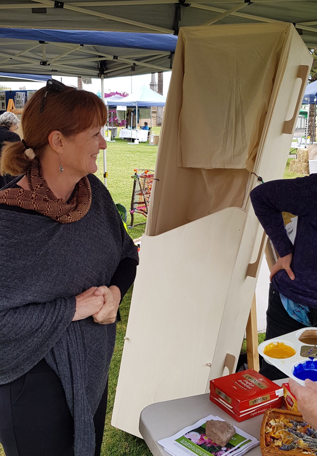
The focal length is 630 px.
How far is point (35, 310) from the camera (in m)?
1.817
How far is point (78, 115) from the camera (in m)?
1.907
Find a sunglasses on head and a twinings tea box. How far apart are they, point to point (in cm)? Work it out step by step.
Sunglasses on head: pixel (49, 88), depth: about 189.6 cm
Twinings tea box: pixel (245, 394), depth: about 181.4 cm
Gap across the image: about 107.3 cm
Depth gap = 189.6 - 181.4 = 8.2 cm
Total distance = sqrt(gap across the image^2 + depth gap^2) = sqrt(107.3^2 + 8.2^2) = 107.6 cm
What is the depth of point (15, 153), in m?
1.918
